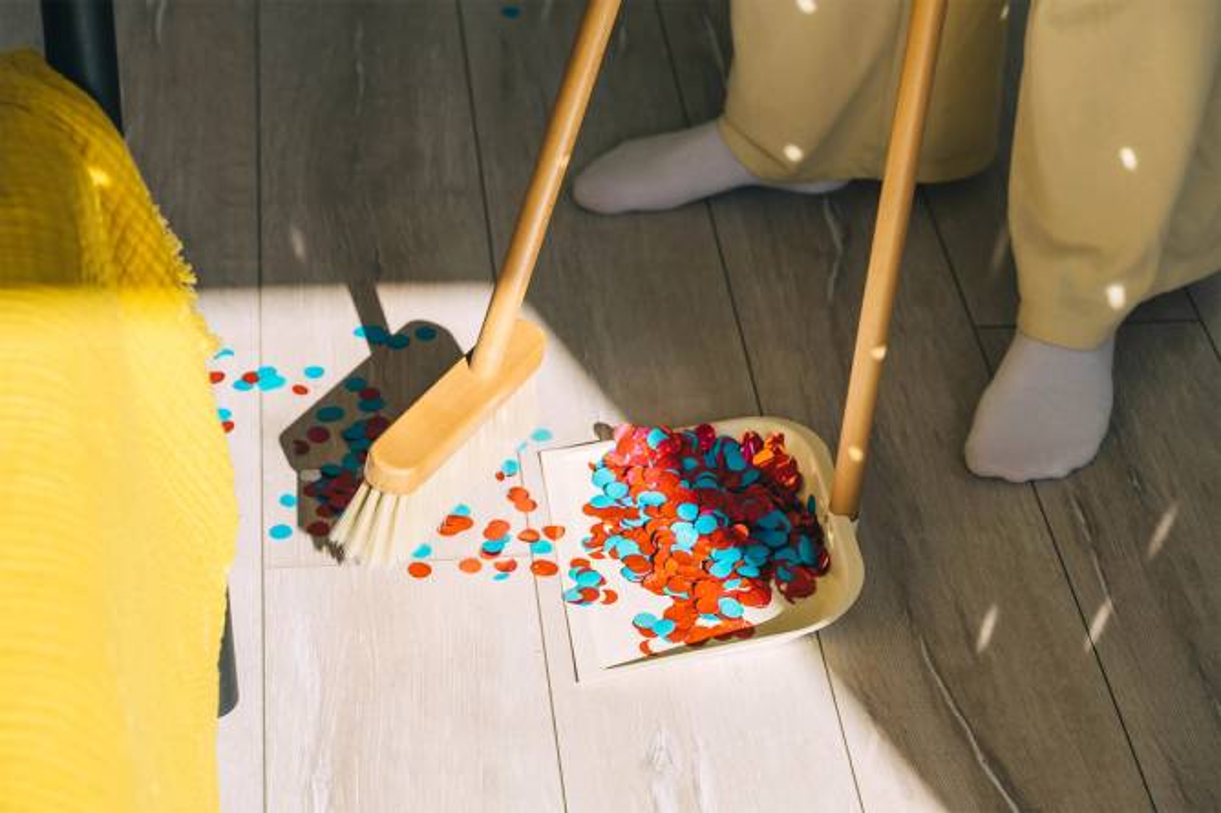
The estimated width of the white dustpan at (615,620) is 0.8 ft.
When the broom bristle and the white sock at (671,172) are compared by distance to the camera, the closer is the broom bristle.
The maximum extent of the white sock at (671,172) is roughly 0.9 ft.
